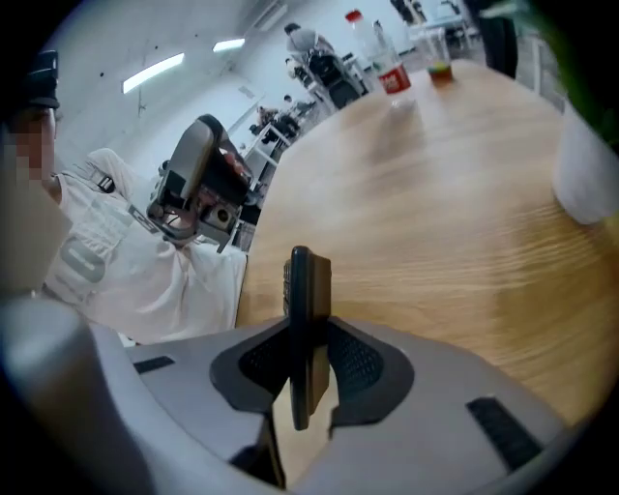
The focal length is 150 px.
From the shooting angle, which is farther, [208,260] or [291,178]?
[291,178]

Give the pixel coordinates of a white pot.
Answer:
(590,175)

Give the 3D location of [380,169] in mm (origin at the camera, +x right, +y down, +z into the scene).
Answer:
(111, -124, 208)

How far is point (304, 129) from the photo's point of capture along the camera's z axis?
331.9 centimetres

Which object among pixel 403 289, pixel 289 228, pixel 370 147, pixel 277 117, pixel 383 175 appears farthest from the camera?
pixel 277 117

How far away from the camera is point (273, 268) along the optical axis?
31.5cm

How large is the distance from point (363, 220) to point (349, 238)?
3.2 centimetres

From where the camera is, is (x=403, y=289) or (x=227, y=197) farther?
(x=227, y=197)

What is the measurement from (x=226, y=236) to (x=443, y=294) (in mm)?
270

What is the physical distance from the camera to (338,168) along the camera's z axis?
284 millimetres

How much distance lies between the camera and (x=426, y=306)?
4.50 inches

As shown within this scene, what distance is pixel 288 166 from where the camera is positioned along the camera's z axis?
0.481 meters

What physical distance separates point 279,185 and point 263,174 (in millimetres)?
3706

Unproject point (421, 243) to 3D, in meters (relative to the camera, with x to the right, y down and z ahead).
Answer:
(0.119, -0.003, 0.138)

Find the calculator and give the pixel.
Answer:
(310, 291)

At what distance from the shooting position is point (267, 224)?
1.362 ft

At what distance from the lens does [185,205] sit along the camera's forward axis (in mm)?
148

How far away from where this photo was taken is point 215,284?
0.348m

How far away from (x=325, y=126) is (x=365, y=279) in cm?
52.5
